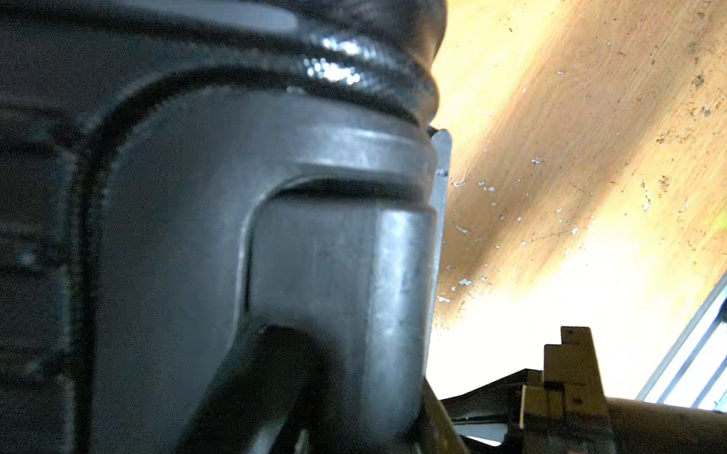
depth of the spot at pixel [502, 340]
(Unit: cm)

The depth is 28.1cm.

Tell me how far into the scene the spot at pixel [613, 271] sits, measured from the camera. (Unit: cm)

28.6cm.

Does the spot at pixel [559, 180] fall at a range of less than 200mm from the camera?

no

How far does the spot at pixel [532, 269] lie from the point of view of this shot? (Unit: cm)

I'd say 27.9cm.

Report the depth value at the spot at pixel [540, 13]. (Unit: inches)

Roughly 10.4in from the viewpoint.

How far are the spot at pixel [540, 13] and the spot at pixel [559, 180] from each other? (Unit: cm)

It's about 14.3cm.

